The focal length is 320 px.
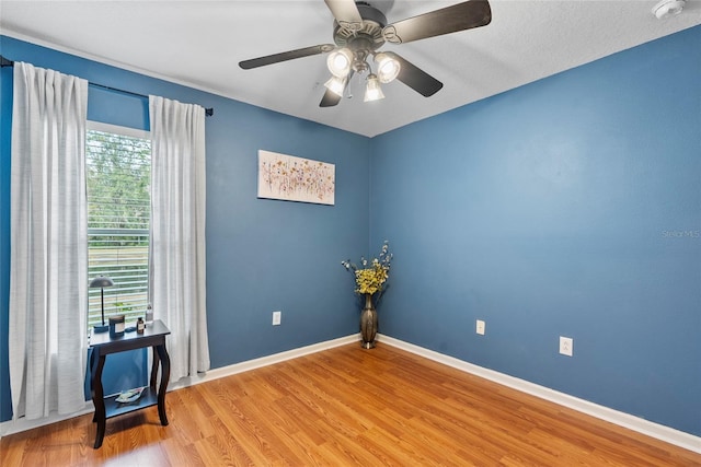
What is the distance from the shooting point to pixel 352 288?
149 inches

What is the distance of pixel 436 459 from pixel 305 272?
2039mm

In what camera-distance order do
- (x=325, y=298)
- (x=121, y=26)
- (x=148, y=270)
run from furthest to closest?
(x=325, y=298), (x=148, y=270), (x=121, y=26)

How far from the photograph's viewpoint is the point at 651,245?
80.4 inches

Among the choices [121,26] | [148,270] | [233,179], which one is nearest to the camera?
[121,26]

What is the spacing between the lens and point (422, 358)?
10.8 feet

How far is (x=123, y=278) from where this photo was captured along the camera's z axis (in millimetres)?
2365

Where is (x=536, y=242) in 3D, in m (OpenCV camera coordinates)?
(1.47, 0.07, 2.56)

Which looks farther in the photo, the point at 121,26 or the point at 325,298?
the point at 325,298

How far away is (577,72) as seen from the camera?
92.2 inches

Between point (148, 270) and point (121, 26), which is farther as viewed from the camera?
point (148, 270)

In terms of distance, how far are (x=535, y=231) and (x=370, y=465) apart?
2028 millimetres

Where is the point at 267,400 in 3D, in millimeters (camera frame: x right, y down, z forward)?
(-614, 1244, 2408)

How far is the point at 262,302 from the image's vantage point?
3072 mm

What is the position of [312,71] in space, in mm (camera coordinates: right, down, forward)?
(-280, -1203, 2408)

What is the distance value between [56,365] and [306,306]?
193cm

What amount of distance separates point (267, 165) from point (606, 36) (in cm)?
266

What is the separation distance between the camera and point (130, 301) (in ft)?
7.83

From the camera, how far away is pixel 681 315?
194 cm

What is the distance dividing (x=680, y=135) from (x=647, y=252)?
725 mm

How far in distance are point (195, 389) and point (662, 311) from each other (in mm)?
3294

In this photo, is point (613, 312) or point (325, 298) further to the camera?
point (325, 298)

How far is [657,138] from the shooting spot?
203cm
